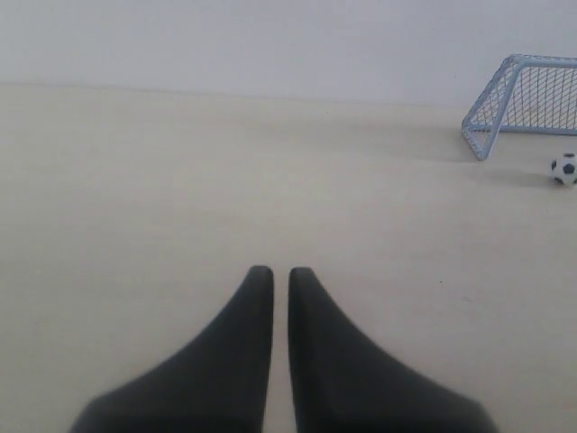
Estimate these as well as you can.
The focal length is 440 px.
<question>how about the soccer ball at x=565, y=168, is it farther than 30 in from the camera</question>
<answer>no</answer>
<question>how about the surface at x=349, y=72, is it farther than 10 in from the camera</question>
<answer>yes</answer>
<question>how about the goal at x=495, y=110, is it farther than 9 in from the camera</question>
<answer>yes</answer>
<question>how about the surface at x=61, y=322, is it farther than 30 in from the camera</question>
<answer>no</answer>
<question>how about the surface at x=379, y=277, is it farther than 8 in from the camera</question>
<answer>yes</answer>
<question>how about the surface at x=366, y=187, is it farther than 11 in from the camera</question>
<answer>yes</answer>
